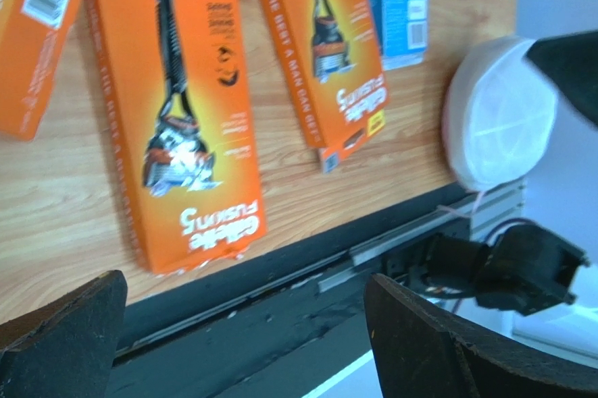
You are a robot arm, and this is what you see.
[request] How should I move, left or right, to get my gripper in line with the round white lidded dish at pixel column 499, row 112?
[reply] Right, I think.
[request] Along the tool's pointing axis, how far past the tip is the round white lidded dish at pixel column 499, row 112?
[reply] About 31.5cm, forward only.
